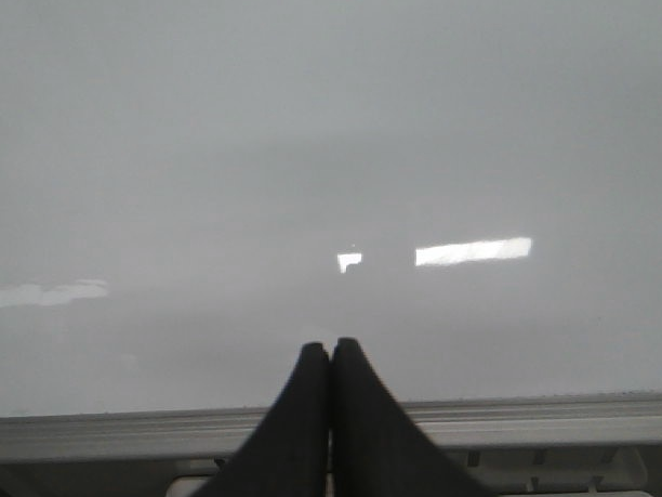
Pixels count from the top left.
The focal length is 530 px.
Out of point column 301, row 461 and point column 172, row 40, closest to the camera is point column 301, row 461.
The distance separating point column 288, row 190 and point column 326, row 373 is roughly 5.3 inches.
Measured from the camera, the farther of point column 499, row 192 and point column 326, row 373 is point column 499, row 192.
In camera coordinates, point column 288, row 190 has a depth of 8.7 inches.
Measured in 3D, the distance from point column 29, row 413 to point column 499, row 192 is 8.9 inches.
Point column 29, row 413 has a depth from the camera of 9.5 inches.
The distance from the camera to point column 54, row 102 is 9.0 inches.
